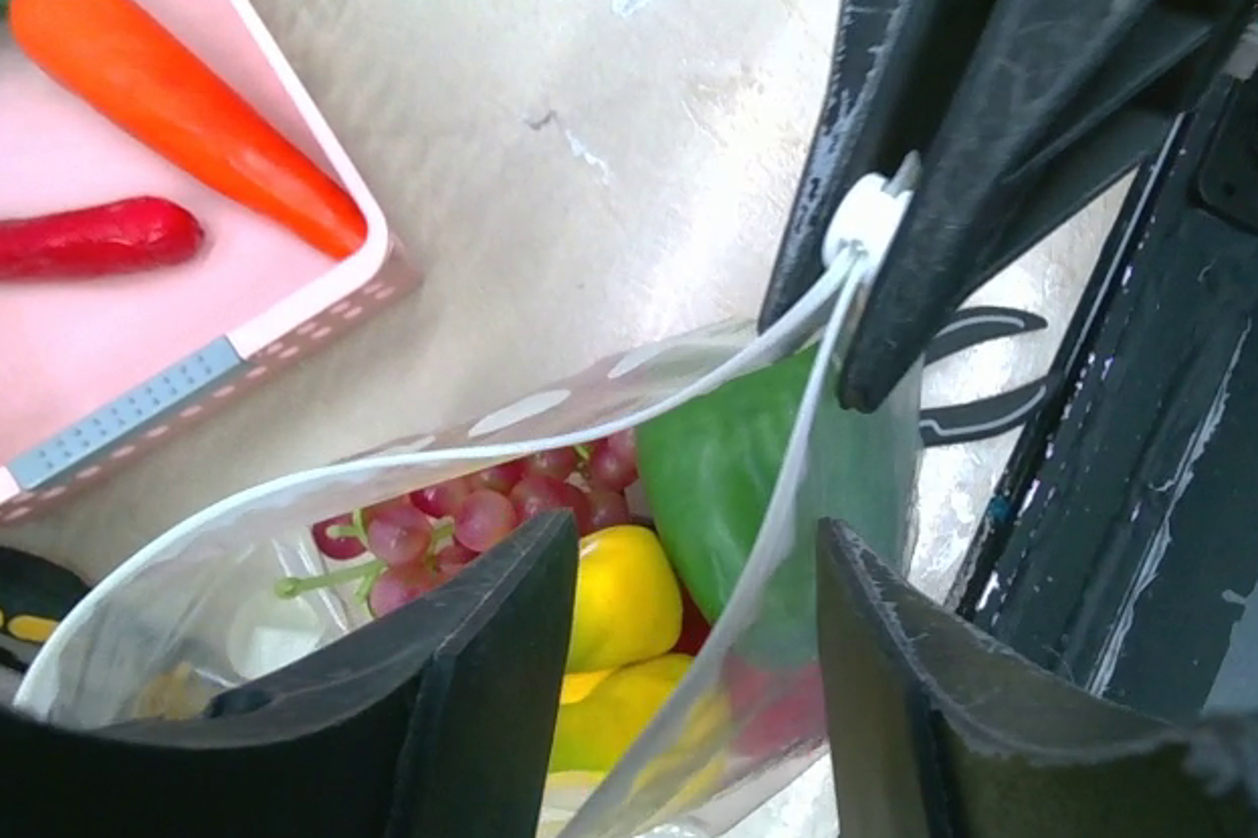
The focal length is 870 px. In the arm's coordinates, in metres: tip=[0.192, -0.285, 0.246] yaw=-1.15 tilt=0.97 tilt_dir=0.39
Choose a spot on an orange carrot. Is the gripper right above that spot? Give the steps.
Orange carrot: at (93, 39)
Where the gripper would land: (693, 509)
Error right in the image: about -0.233 m
Error up in the image: about 0.179 m
Image right, in the arm's axes = (cos(yaw), sin(yaw)) = (cos(-1.15), sin(-1.15)) = (0.408, -0.913)
Image up, in the arm's axes = (-sin(yaw), cos(yaw)) = (0.913, 0.408)
Move = error right * image right + error up * image up = -0.233 * (0.408, -0.913) + 0.179 * (0.913, 0.408) = (0.068, 0.286) m
Target = tip + move = (0.192, -0.285) + (0.068, 0.286) = (0.260, 0.001) m
Length of the move = sqrt(0.068^2 + 0.286^2) = 0.294 m
Lined up (within 0.02 m)? 0.294 >= 0.02, so no
